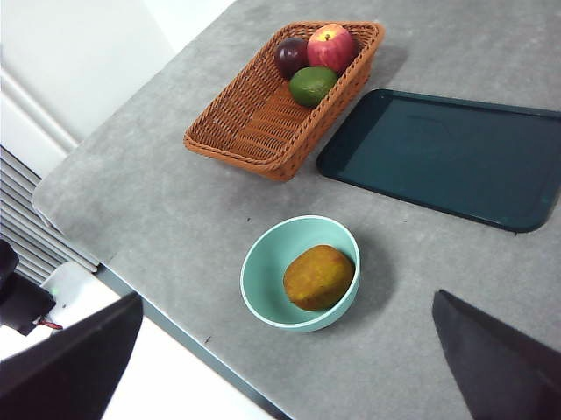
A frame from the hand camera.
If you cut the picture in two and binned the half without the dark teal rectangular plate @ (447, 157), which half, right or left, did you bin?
left
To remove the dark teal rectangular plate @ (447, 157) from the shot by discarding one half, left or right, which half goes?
right
